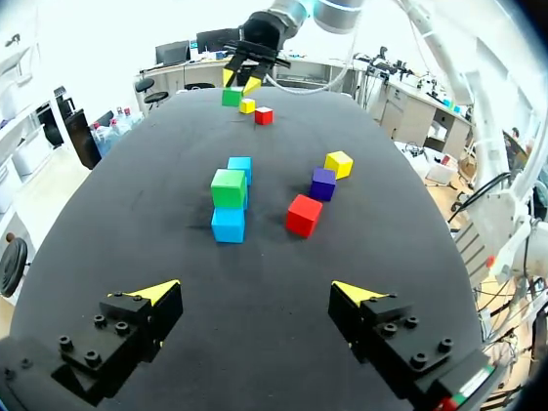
If the robot picked up the blue cube seen at x=229, y=220, which horizontal direction would it need to carry it to reach the purple cube seen at x=324, y=178? right
For the green cube seen at x=229, y=185, the stationary target, which direction must the yellow cube seen at x=337, y=161 be moved horizontally in the image? left
From this view, does the red cube seen at x=305, y=210 appear wider than 2cm? yes
